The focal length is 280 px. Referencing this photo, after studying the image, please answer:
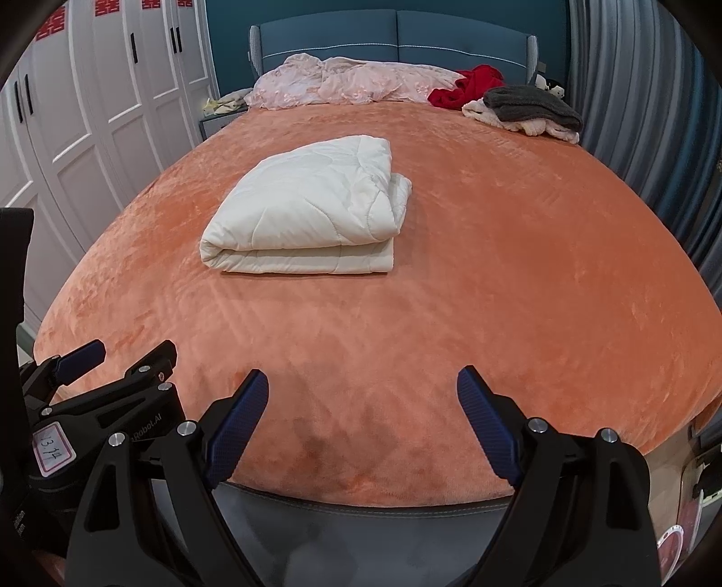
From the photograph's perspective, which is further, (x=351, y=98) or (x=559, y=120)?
(x=351, y=98)

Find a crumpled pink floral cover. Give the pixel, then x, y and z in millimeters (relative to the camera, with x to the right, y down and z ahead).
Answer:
[347, 81], at (-63, -1076, 1114)

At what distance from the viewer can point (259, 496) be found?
19.9 cm

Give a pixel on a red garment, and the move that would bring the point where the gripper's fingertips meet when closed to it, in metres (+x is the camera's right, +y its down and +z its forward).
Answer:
[469,88], offset (0.537, -1.042, 0.886)

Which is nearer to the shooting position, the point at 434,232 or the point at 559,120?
the point at 434,232

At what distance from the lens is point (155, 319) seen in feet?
1.004

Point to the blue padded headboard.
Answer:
[397,40]

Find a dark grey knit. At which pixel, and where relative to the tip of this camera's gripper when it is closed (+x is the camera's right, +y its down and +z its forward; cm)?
[533, 105], offset (68.6, -78.0, 62.4)

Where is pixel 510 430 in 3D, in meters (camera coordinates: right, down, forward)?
(0.049, 0.045, 0.073)

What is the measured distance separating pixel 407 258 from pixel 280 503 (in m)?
0.324

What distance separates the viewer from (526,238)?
1.273ft

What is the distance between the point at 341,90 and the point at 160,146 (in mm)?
1134

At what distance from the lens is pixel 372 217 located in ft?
0.923

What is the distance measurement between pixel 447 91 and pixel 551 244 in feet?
3.780

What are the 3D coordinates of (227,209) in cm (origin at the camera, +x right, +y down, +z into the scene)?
(-17.1, -10.8, 31.8)

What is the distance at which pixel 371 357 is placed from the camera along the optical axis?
0.269 metres

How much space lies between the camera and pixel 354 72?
3.691ft

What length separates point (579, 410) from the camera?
0.202 metres

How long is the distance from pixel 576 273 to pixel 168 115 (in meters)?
2.068

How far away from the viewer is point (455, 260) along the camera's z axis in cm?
35.7

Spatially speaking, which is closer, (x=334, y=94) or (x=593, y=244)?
(x=593, y=244)
